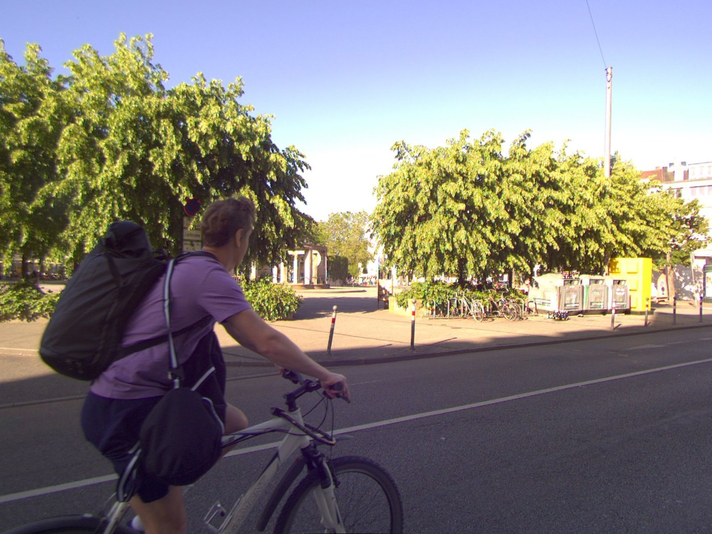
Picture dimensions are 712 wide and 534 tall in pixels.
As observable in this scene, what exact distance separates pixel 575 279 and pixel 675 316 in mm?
4137

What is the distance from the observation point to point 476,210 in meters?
16.9

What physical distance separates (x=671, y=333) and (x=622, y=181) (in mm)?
11402

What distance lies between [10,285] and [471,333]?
11.3 metres

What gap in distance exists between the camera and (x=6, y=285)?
44.9 inches

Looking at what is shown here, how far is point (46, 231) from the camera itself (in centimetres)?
1221

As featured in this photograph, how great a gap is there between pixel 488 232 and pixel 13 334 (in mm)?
14260

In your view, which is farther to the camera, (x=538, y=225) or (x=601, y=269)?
(x=601, y=269)

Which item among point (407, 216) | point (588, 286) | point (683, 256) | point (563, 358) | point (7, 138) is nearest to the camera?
point (563, 358)

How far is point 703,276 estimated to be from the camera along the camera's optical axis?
31.7m

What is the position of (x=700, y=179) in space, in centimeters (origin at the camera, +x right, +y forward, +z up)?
(5252, 6723, 1285)

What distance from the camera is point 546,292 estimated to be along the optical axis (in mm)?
17215

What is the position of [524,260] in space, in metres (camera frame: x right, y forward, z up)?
(7.32, 19.05, 0.28)

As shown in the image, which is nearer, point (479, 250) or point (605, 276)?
point (479, 250)

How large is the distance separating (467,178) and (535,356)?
9.12 m

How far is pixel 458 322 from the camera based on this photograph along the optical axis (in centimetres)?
1382

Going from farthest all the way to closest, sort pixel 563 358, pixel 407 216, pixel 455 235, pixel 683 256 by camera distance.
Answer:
pixel 683 256, pixel 407 216, pixel 455 235, pixel 563 358

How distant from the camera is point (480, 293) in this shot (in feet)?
55.0

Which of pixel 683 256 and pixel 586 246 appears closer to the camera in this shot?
pixel 586 246

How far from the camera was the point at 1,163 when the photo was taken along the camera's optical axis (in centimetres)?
1179

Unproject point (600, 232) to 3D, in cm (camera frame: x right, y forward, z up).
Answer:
(1027, 1844, 140)

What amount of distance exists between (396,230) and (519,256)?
484 cm

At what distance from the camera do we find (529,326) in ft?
44.2
